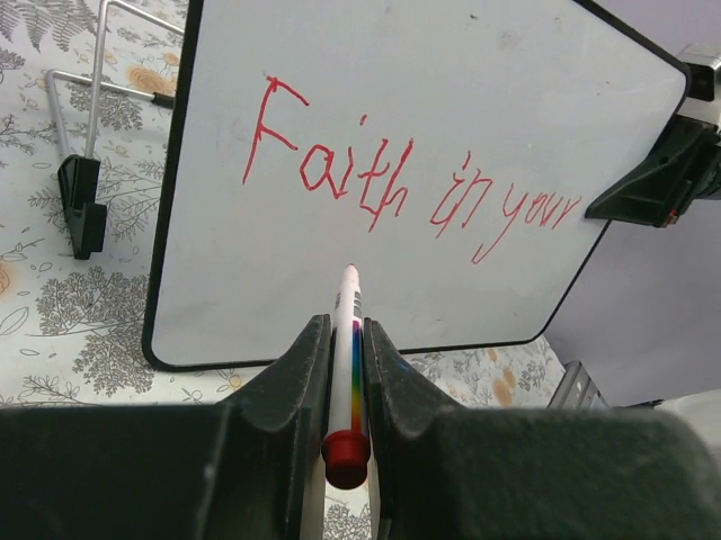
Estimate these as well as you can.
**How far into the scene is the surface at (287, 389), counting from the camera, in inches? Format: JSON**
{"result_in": 3.4}

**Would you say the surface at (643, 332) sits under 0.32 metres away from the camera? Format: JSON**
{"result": false}

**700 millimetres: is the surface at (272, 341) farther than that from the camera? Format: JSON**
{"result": false}

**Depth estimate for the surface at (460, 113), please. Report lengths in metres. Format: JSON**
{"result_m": 0.288}

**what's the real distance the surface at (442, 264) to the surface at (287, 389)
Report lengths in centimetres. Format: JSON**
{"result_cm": 29.8}

